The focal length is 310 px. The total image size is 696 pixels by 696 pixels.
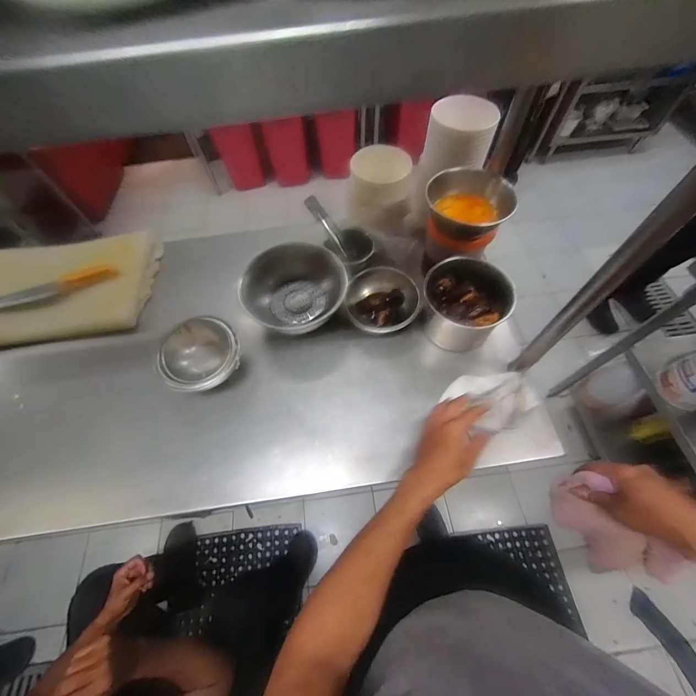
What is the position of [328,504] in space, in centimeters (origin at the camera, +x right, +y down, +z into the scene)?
(-8.2, 65.8, 130.9)

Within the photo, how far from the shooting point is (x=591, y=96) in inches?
74.54

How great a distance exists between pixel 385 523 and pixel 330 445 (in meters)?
0.216

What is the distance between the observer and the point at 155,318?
748 mm

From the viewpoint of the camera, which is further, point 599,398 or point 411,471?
point 599,398

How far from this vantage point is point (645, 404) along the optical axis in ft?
3.708

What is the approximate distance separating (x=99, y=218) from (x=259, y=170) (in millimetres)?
1120

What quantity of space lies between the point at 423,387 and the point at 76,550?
1806 millimetres

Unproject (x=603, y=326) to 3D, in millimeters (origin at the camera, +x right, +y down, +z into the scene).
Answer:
(1296, -110, 1573)

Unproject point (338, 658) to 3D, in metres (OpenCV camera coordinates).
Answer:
(-0.010, 0.320, 0.321)

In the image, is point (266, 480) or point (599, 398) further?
point (599, 398)

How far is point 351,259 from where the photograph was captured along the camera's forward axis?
76.9 centimetres

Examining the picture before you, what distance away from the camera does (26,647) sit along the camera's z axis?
3.596ft

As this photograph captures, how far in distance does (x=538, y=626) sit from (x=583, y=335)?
1.730 meters

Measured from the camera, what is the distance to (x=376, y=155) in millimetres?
680

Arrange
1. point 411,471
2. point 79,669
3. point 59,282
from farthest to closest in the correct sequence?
point 59,282
point 79,669
point 411,471

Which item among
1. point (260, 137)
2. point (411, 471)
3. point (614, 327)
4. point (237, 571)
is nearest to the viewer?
point (411, 471)

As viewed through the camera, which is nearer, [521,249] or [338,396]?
[338,396]

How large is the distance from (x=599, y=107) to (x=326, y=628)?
2949 mm

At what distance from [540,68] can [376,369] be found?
560 millimetres

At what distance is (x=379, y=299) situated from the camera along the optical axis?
2.376 feet

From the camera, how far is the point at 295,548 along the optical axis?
124.2cm

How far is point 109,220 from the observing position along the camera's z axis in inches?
84.77
